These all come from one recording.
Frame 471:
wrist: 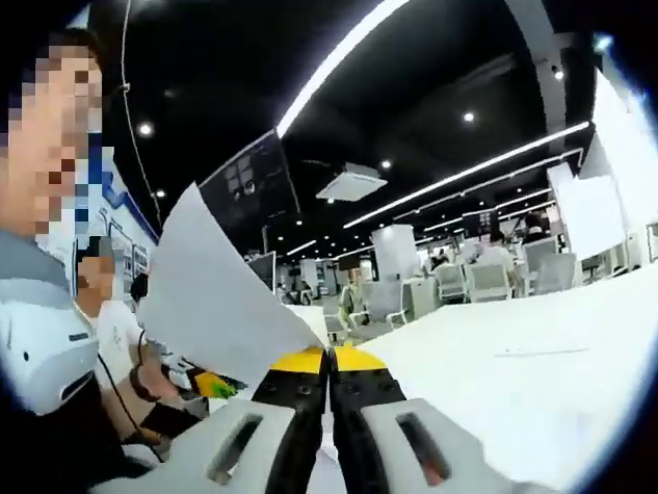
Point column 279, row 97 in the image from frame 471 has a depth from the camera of one hundred ninety-three centimetres.
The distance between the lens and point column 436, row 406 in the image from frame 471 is twenty-seven centimetres.
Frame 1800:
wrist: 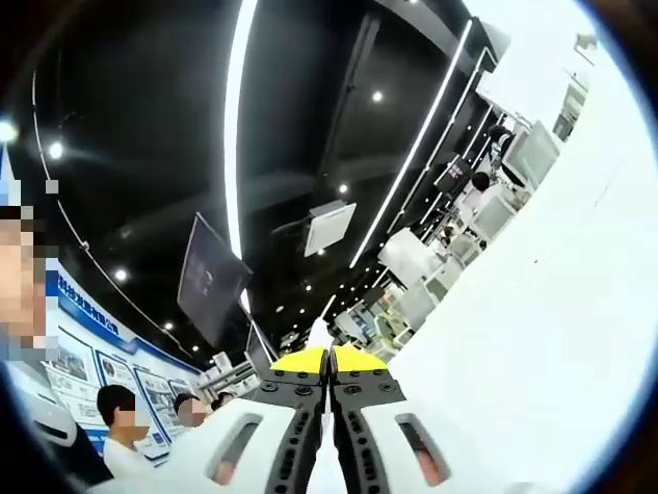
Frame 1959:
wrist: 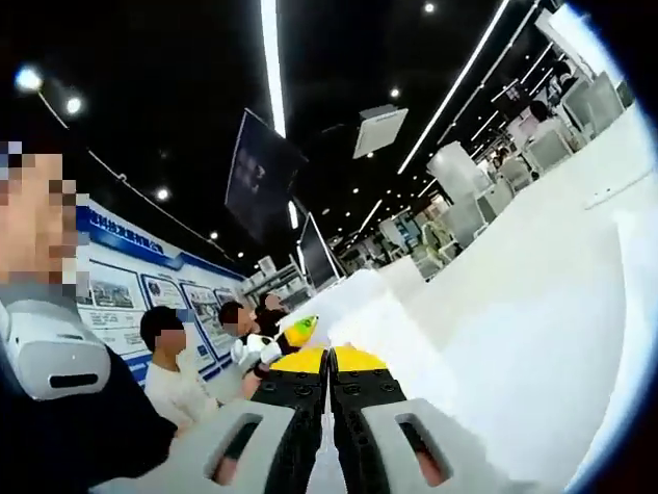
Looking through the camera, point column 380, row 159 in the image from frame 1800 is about three hundred fifty-nine centimetres away.
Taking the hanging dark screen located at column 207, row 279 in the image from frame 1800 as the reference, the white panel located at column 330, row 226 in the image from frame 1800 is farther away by two hundred eighty-one centimetres.
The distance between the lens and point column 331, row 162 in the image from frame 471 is three hundred thirty centimetres.
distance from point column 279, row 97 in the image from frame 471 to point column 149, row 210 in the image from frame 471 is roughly three hundred forty-three centimetres
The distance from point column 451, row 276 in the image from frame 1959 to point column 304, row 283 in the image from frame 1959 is four hundred sixty-four centimetres.
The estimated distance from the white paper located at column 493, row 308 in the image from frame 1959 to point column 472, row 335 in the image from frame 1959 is five centimetres.
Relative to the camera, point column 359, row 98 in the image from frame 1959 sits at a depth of two hundred fifty-eight centimetres.
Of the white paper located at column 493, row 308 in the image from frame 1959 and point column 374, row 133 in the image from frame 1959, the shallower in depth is the white paper located at column 493, row 308 in the image from frame 1959.
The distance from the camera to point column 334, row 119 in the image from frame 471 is two hundred thirty-seven centimetres.
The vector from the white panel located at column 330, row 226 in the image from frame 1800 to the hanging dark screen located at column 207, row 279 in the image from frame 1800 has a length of two hundred ninety centimetres.
